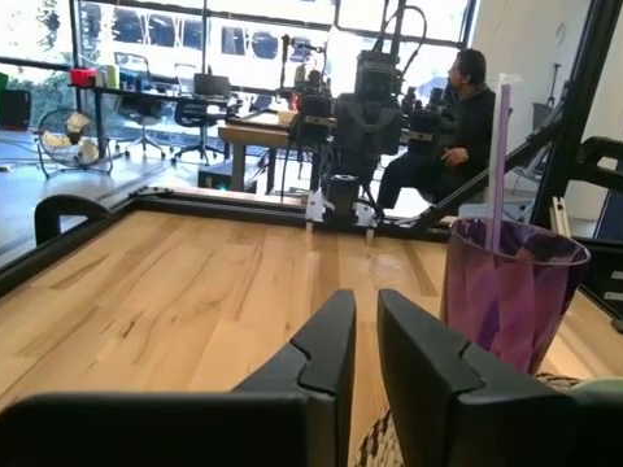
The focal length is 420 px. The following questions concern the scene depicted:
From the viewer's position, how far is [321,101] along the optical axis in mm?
571

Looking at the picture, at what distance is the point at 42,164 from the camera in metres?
4.236

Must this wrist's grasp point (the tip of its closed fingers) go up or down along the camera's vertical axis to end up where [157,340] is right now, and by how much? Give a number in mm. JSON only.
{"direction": "down", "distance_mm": 84}

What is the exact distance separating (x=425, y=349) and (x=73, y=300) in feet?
1.595

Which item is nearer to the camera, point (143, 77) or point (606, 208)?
point (606, 208)

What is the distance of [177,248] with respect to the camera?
63.1cm

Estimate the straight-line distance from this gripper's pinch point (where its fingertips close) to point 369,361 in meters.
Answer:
0.324

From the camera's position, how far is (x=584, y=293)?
0.611 metres

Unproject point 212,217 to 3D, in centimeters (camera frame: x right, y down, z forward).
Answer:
(-18.0, -2.9, 77.6)

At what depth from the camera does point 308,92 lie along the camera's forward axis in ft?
1.900

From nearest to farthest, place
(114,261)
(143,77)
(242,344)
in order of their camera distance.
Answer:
(242,344), (114,261), (143,77)

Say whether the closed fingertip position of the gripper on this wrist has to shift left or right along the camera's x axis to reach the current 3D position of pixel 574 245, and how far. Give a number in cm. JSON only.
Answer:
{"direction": "right", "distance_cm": 16.4}

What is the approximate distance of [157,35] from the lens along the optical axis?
437.7cm

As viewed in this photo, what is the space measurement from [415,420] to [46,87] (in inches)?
210.35

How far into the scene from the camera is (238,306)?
19.21 inches

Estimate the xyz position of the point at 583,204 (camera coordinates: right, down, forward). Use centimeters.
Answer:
(257.2, -27.6, 384.4)

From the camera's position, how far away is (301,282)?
1.844 feet

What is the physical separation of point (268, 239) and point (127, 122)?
4.547m

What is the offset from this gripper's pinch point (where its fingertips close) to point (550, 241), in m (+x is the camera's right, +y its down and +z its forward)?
(0.158, -0.014, 0.186)

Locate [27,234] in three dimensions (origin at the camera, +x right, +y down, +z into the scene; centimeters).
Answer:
(-182.8, 0.5, 277.1)

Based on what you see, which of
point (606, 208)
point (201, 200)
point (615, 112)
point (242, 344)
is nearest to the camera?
point (242, 344)

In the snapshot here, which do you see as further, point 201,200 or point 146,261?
point 201,200

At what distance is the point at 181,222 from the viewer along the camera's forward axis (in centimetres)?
73.8

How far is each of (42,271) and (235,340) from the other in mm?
275

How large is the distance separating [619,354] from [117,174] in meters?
4.554

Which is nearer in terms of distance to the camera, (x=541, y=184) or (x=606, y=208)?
(x=541, y=184)

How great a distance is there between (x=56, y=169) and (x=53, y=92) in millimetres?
846
